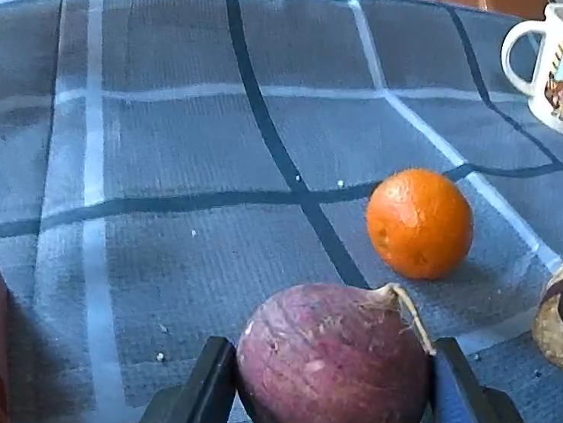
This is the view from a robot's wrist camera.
Using column numbers that increase to the right, is the column of the round purple radish the bigger number compared with the small orange at [418, 219]?
=> No.
If I stand where the camera is, which way do I move my hand to go from the small orange at [418, 219] to the round purple radish, right or left?
=> Left.
Which way should the camera turn, left or right, for the blue checked cloth at [160, 157] to still be visible after whatever is at the centre of the current view has left the frame?
=> Left.
If someone blew on the blue checked cloth at [160, 157] from the side facing the middle of the photo, which way would it drift in the image, left or right?
=> Left.
Which of the small orange at [418, 219] or the round purple radish sits with a smaller gap to the image's lower border?
=> The round purple radish.
Considering only the round purple radish and the small orange at [418, 219], is the small orange at [418, 219] in the background or the foreground?
=> The background.
